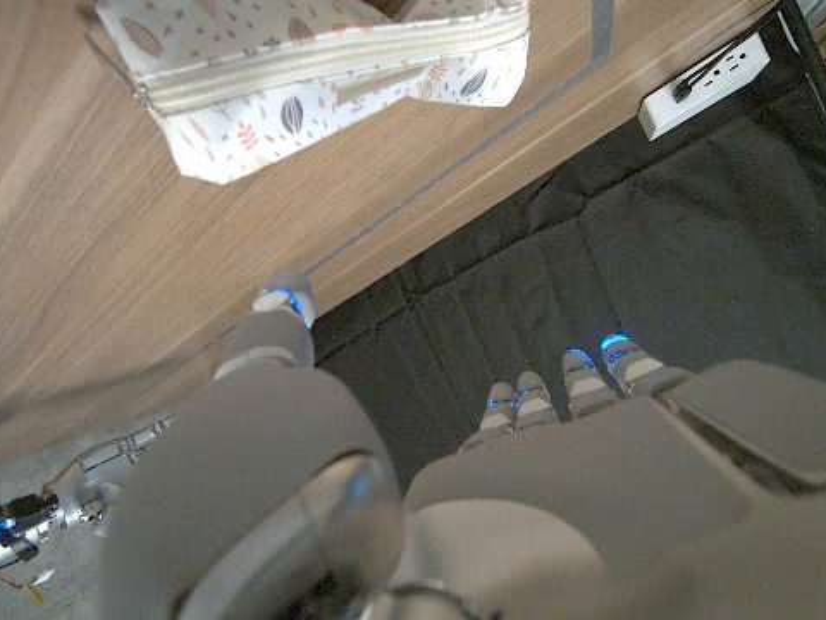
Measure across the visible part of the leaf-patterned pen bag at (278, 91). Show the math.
Real size ≈ 18.8 cm
Edge pixels: (133, 91), (515, 91)
Size in pixels = 515 - 133 = 382 px
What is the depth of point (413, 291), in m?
0.88
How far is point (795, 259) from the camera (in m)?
0.62
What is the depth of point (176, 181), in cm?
25.0
